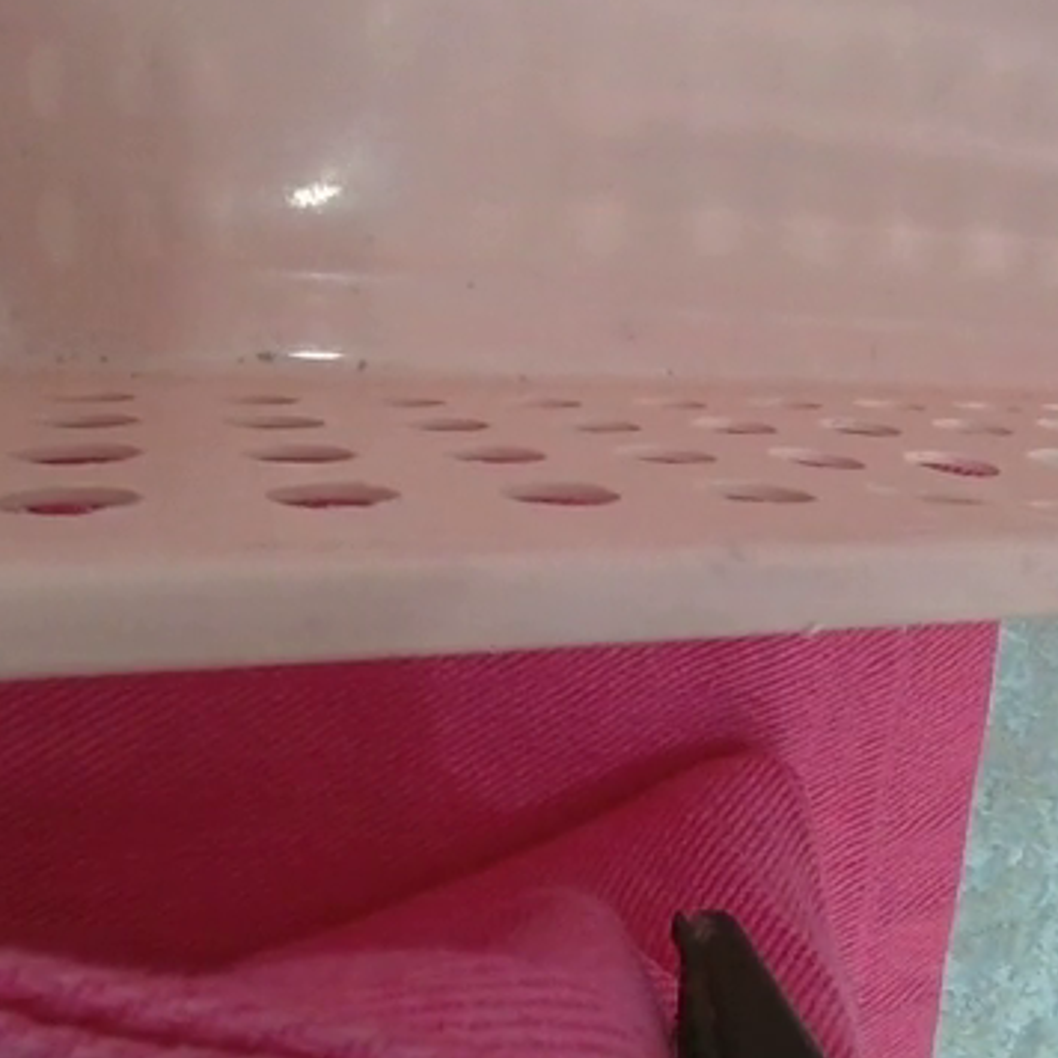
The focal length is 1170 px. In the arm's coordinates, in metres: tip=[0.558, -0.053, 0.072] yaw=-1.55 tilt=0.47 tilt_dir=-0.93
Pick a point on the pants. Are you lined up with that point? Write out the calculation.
Pants: at (257, 786)
Where the gripper would land: (461, 750)
Error right in the image ≈ -0.025 m
Error up in the image ≈ -0.002 m
Image right, in the arm's axes = (cos(yaw), sin(yaw)) = (cos(-1.55), sin(-1.55)) = (0.021, -1.000)
Image up, in the arm's axes = (-sin(yaw), cos(yaw)) = (1.000, 0.021)
Move = error right × image right + error up × image up = -0.025 × (0.021, -1.000) + (-0.002) × (1.000, 0.021) = (-0.003, 0.025) m
Goal = tip + move = (0.558, -0.053) + (-0.003, 0.025) = (0.555, -0.028) m
Distance to move = √((-0.003)² + 0.025²) = 0.025 m
Lined up (within 0.02 m)? 0.025 ≥ 0.02, so no
